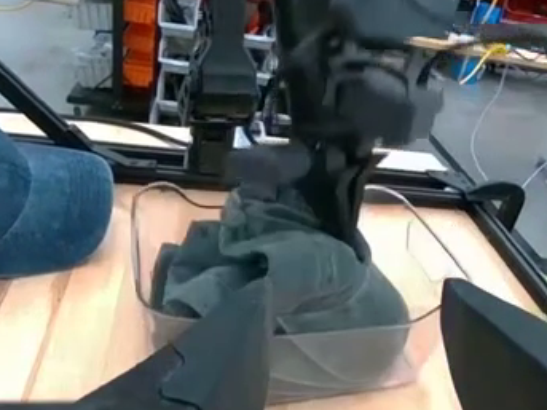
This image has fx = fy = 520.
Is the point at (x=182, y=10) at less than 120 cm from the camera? no
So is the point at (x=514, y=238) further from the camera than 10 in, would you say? yes
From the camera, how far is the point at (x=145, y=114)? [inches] 100.2
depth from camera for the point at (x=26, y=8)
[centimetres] 405.6
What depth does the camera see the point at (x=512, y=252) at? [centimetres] 61.7
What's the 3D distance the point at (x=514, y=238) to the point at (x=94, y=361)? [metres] 0.513
